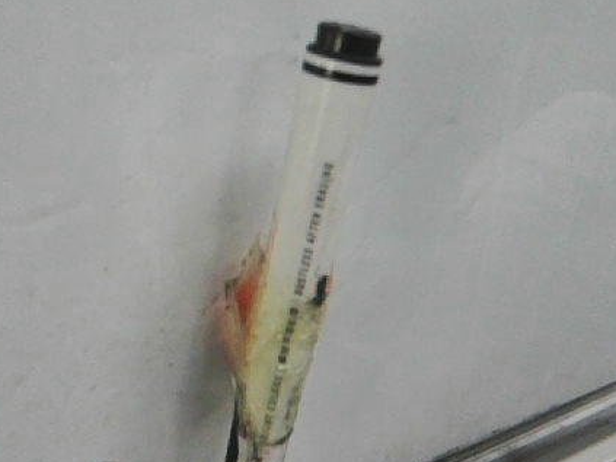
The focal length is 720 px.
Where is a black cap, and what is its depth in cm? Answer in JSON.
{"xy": [338, 41], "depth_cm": 13.1}
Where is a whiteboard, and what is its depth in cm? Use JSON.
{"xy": [47, 166], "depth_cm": 14.0}
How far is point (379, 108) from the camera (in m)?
0.178
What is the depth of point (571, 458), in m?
0.358
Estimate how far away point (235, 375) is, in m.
0.172
